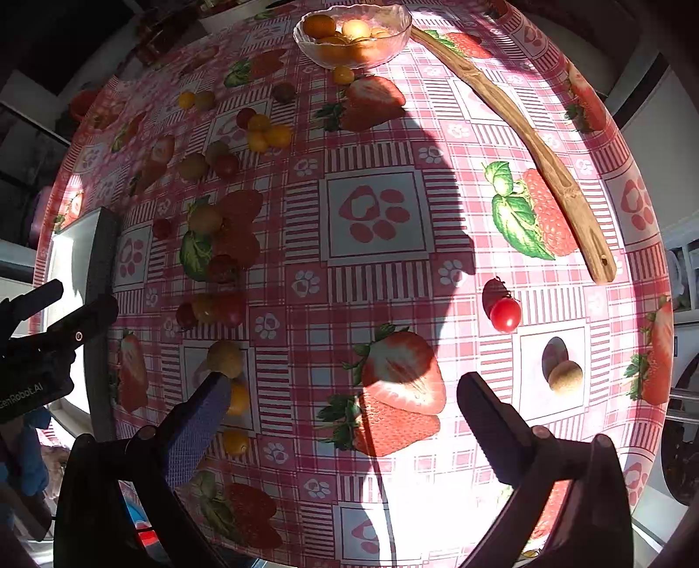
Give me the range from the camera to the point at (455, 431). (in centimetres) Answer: The range from the camera to the point at (455, 431) is 14.9 cm.
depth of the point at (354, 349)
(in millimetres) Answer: Relative to the camera, the point at (354, 349) sits at a depth of 168 mm.
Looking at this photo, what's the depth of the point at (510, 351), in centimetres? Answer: The point at (510, 351) sits 15.0 cm from the camera.
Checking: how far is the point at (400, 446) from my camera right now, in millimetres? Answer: The depth of the point at (400, 446) is 153 mm.
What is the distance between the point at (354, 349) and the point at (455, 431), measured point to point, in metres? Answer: The 3D distance between the point at (354, 349) and the point at (455, 431) comes to 0.087 m.
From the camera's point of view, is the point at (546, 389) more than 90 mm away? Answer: Yes
